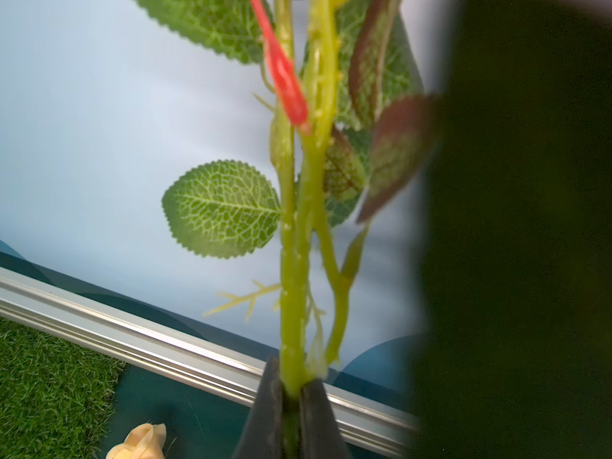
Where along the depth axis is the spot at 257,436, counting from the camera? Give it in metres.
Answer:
0.066 m
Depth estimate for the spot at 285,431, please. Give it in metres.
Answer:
0.065 m
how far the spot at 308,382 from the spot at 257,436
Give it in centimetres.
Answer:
2.2 cm
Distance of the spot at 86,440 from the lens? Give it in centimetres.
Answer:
25.3 cm
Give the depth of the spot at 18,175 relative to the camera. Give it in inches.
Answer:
9.6 in
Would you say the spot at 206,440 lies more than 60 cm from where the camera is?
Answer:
no
